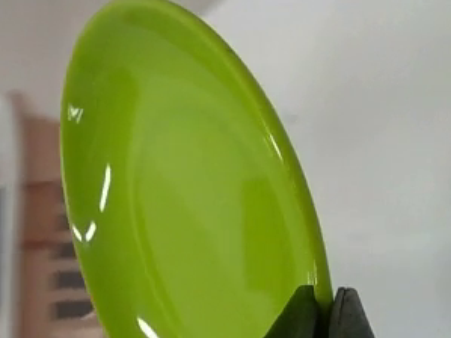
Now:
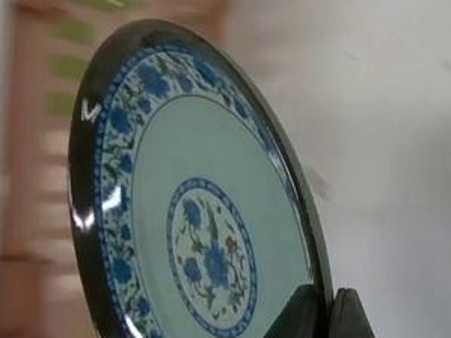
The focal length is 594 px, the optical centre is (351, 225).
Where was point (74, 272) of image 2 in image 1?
out of view
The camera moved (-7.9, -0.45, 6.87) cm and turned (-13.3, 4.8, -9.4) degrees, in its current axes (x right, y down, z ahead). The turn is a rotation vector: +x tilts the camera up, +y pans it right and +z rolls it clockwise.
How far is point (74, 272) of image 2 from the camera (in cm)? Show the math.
Match in image 1: out of view, so can't triangulate
Depth: about 35.2 cm
